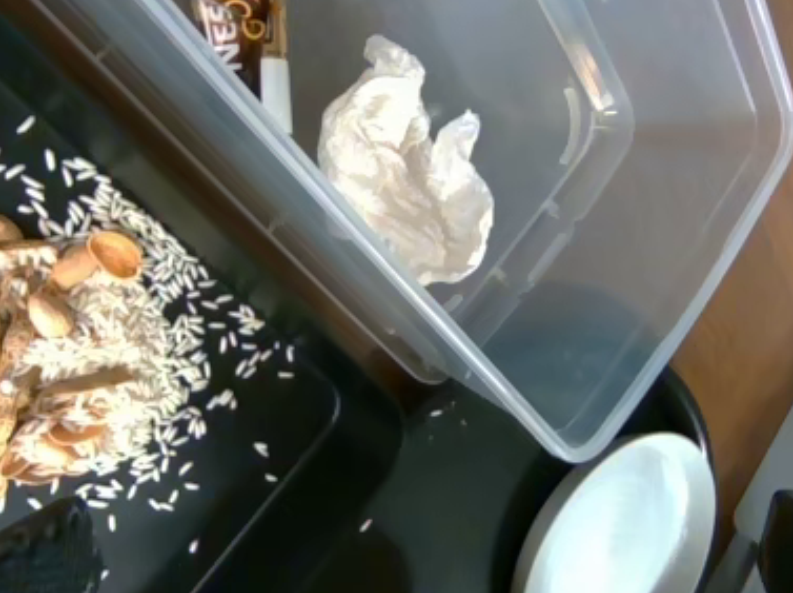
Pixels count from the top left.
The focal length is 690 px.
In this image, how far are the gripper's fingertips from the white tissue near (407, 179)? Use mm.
Approximately 173 millimetres

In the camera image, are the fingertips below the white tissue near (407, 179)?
Yes

